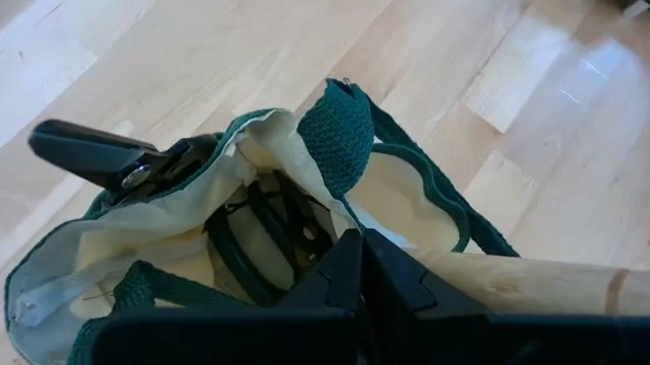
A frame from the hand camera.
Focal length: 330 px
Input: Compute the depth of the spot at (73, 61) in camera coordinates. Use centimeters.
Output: Somewhere near 24.9 centimeters.
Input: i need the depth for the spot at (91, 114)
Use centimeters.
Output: It's 24.4 centimeters away.
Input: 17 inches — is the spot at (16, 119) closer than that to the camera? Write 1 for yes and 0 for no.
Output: 1
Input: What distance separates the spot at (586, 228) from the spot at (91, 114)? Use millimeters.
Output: Best guess: 393 millimeters.
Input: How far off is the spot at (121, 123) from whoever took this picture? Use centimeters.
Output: Around 24.5 centimeters.
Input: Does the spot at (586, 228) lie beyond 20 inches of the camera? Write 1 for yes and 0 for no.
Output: 0
